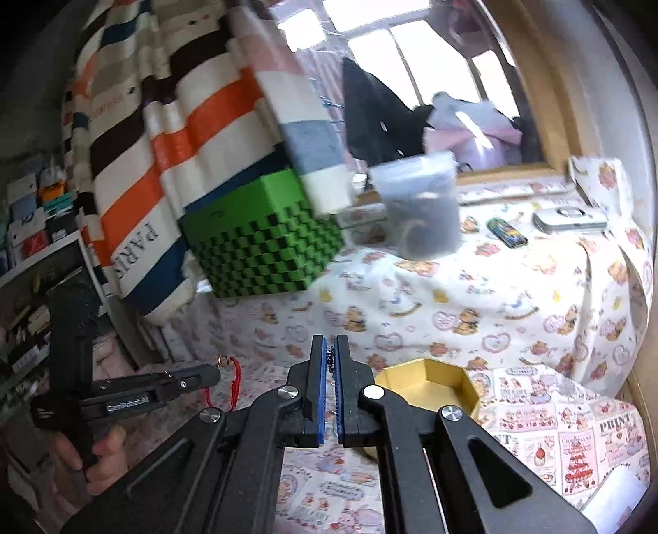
<question>what is distance of pixel (x=267, y=186) to the camera</question>
<answer>23.5 cm</answer>
<question>Tell me how far into the scene the gold box near (x=427, y=386) sits, measured from the camera.</question>
<answer>26.3 cm</answer>
<question>Less than 30 cm from the camera: is that where the lighter near (x=507, y=233) is?</question>
<answer>yes</answer>
<question>Pixel (x=299, y=286) and the cloudy plastic tub near (x=423, y=210): which is further from the camera?</question>
<answer>pixel (x=299, y=286)</answer>
